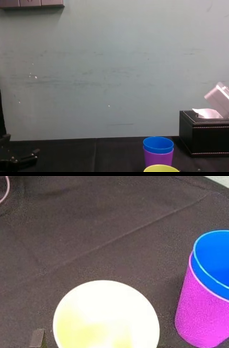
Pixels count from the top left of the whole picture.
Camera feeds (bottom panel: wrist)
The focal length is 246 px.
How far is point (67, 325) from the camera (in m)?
0.163
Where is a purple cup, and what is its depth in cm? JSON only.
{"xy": [208, 315], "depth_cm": 17.8}
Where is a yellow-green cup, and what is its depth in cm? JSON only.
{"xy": [106, 330], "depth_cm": 18.5}
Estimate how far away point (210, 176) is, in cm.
71.3
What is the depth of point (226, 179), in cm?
67.6
